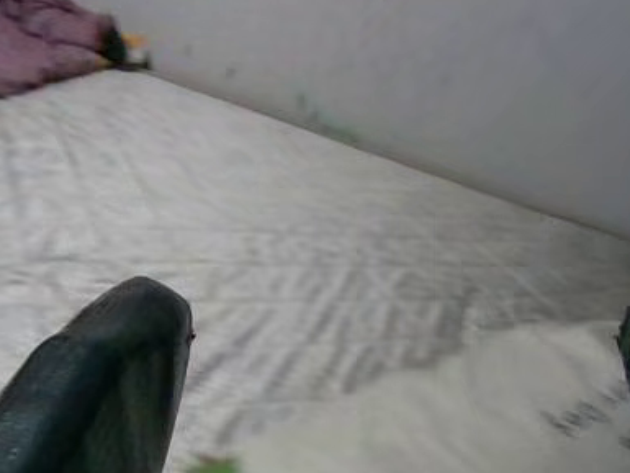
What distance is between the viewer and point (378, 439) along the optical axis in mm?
464

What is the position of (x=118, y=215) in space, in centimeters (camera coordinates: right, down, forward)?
(-28.1, -2.9, 98.8)

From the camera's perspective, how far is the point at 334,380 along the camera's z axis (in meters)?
0.751

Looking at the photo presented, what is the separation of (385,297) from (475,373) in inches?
15.30

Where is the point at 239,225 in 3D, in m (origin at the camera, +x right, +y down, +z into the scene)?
(-0.114, -0.016, 1.042)

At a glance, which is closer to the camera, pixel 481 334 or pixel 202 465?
pixel 202 465

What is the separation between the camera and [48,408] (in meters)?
0.065

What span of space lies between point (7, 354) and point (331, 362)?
34.3 cm

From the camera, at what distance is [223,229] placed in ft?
3.345

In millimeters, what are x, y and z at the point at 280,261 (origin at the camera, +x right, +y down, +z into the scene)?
(-48, 37, 969)

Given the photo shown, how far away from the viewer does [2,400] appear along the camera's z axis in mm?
67

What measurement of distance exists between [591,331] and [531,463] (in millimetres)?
253

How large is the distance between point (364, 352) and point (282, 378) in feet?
0.411

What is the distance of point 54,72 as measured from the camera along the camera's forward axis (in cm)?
144.2

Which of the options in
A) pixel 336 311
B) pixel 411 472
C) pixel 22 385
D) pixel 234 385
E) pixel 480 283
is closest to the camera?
pixel 22 385

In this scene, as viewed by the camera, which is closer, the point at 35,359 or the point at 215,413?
the point at 35,359

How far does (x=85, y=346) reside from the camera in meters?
0.074

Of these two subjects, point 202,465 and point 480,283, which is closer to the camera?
point 202,465

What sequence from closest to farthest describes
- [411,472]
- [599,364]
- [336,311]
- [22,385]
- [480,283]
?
1. [22,385]
2. [411,472]
3. [599,364]
4. [336,311]
5. [480,283]

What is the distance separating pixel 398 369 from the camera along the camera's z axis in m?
0.795

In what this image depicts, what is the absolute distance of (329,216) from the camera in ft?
3.782

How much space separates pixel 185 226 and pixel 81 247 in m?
0.166
